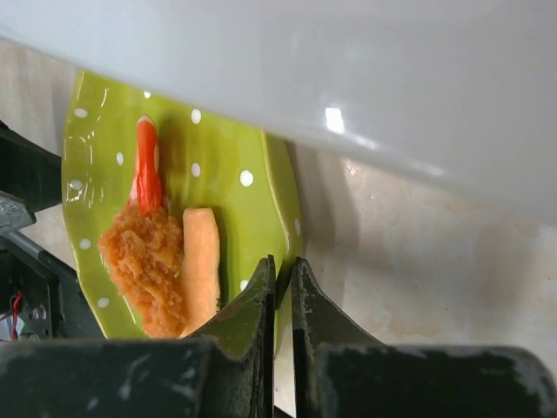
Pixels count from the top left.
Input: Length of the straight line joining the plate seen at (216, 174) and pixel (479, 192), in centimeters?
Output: 11.6 centimeters.
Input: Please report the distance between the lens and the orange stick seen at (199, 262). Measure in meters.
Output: 0.181 meters.
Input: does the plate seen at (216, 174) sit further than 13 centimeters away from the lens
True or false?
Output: True.
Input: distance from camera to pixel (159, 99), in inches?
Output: 8.0 inches.
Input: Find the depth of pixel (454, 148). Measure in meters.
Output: 0.115 meters.
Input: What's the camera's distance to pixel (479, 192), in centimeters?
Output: 11.2 centimeters.
